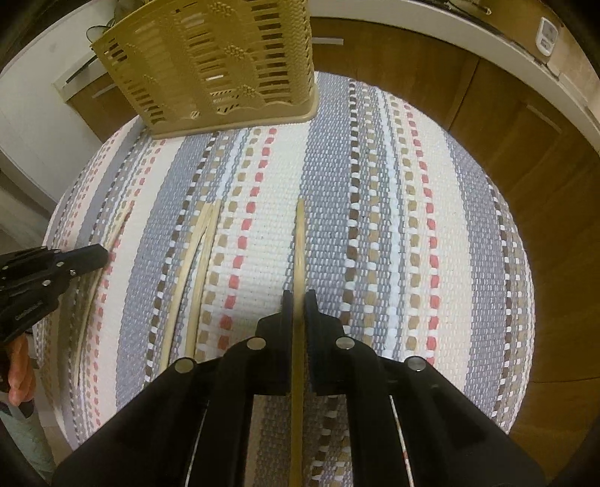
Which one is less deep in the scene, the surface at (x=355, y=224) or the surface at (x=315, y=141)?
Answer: The surface at (x=355, y=224).
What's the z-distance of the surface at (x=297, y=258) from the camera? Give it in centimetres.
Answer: 14 cm.
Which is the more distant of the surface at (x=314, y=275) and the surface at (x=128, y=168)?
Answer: The surface at (x=128, y=168).
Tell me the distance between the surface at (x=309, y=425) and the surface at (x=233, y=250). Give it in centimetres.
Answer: 12 cm.
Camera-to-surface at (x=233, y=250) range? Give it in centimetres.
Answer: 15 cm.
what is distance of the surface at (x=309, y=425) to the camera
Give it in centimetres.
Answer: 10 cm.
